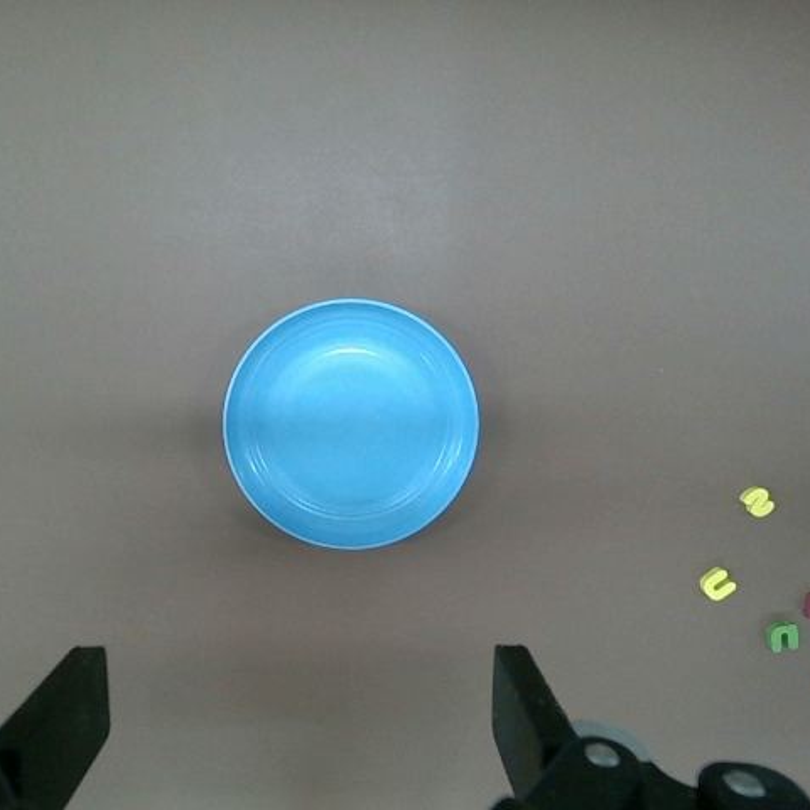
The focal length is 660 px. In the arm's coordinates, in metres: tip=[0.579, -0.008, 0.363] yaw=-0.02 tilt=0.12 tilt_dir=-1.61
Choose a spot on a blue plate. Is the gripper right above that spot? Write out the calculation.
Blue plate: pixel (351, 405)
Going straight down, the gripper lands at: (332, 397)
Gap right in the picture ≈ 0.016 m
Gap up in the picture ≈ -0.008 m
Picture right, in the arm's axes = (cos(yaw), sin(yaw)) = (cos(-0.02), sin(-0.02)) = (1.000, -0.020)
Picture up, in the arm's axes = (-sin(yaw), cos(yaw)) = (0.020, 1.000)
Move = gap right × picture right + gap up × picture up = 0.016 × (1.000, -0.020) + (-0.008) × (0.020, 1.000) = (0.016, -0.008) m
Target = tip + move = (0.579, -0.008) + (0.016, -0.008) = (0.595, -0.016) m
Distance to move = √(0.016² + (-0.008)²) = 0.018 m
Lined up (within 0.02 m)? 0.018 < 0.02, so yes
